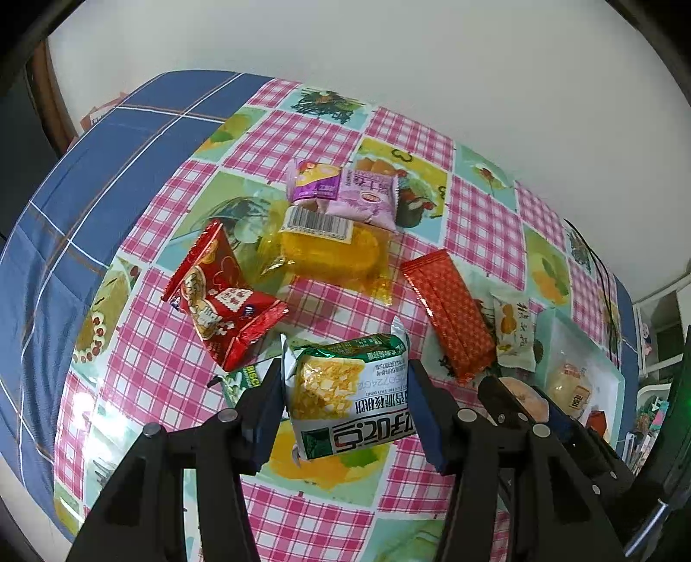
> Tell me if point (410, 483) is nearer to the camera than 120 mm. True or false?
false
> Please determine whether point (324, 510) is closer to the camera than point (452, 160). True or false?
true
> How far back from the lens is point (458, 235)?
262 mm
